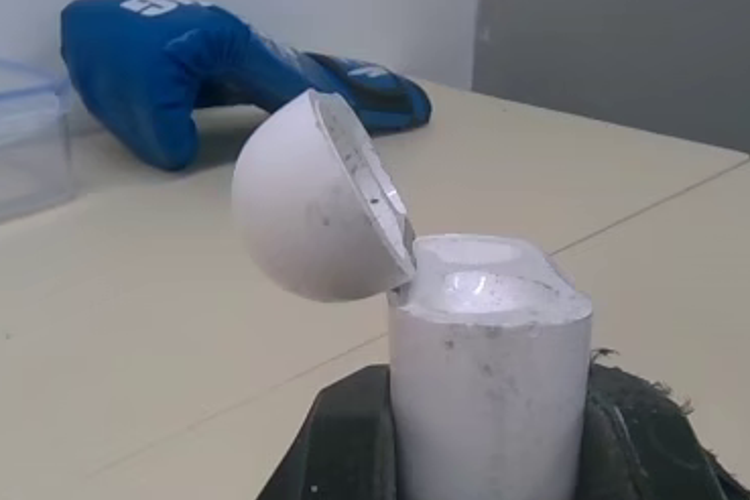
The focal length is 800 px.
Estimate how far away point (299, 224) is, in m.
0.071
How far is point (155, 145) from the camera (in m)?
0.536
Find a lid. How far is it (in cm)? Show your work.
Pixel: (320, 212)
Edges: (269, 118), (362, 297)
Size in pixels = √((362 - 269)² + (297 - 118)²) = 202 px
True size ≈ 1.9 cm
Depth = focal length × true size / size in pixels = 800 × 1.9 / 202 = 7.5 cm
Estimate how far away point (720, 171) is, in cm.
60.0
